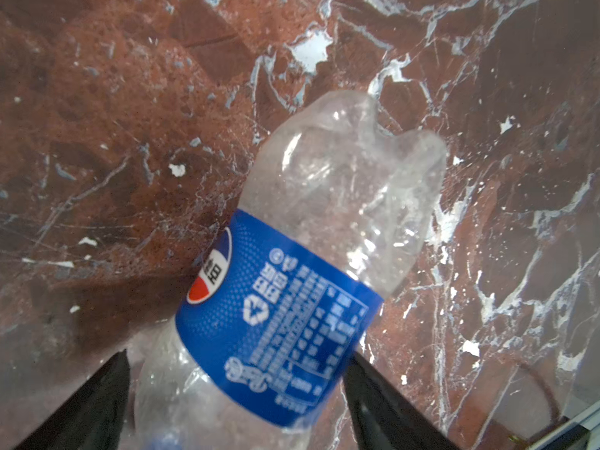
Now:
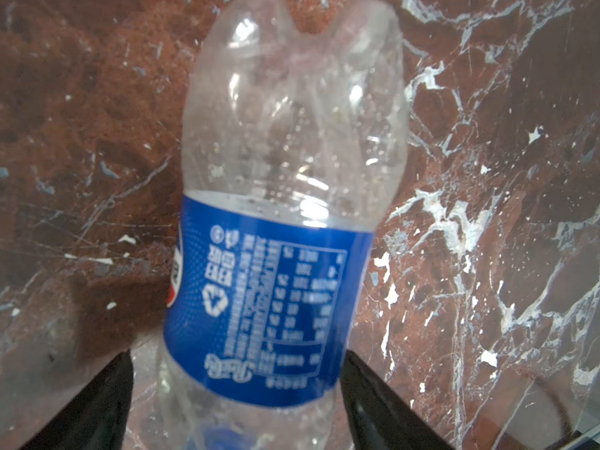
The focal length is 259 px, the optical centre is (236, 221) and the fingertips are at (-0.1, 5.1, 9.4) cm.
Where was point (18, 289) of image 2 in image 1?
out of view
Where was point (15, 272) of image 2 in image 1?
out of view
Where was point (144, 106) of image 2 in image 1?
[99, 106]
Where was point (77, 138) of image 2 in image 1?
[29, 140]
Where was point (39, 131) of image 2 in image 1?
out of view
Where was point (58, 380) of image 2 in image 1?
[21, 386]
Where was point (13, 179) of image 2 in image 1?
out of view
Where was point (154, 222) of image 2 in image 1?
[115, 223]
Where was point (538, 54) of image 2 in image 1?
[506, 44]
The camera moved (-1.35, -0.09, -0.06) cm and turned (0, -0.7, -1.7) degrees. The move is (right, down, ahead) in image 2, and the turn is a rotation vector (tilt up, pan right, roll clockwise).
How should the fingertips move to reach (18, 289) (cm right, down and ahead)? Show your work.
Same point in image 1: out of view, so can't triangulate
Depth by eye ≈ 9.0 cm
Right of the camera ≈ -7.6 cm
Down from the camera ≈ 2.2 cm
From the fingertips = (right, down, depth) − fingertips = (-7.6, 2.2, 9.0) − (-0.1, 5.1, 9.4) = (-7.5, -2.9, -0.4) cm
Between the fingers? no
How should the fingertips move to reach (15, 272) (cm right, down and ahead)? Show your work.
Same point in image 1: out of view, so can't triangulate
Depth by eye ≈ 8.9 cm
Right of the camera = (x − centre x) × depth / focal length = (15 − 236) × 8.9 / 259 = -7.6 cm
Down from the camera = (y − centre y) × depth / focal length = (272 − 221) × 8.9 / 259 = 1.8 cm
From the fingertips = (right, down, depth) − fingertips = (-7.6, 1.8, 8.9) − (-0.1, 5.1, 9.4) = (-7.5, -3.3, -0.5) cm
Between the fingers? no
